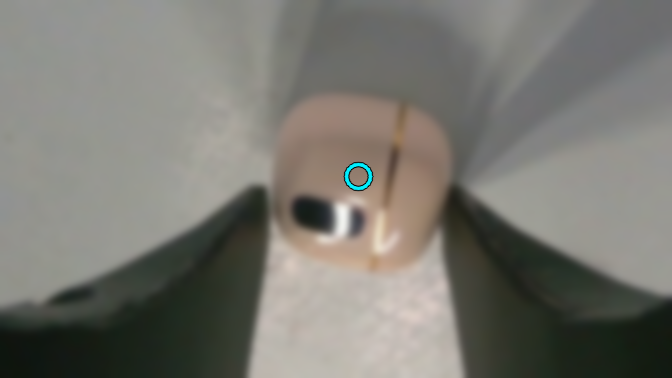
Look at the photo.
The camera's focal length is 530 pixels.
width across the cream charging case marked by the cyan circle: 0.044 m
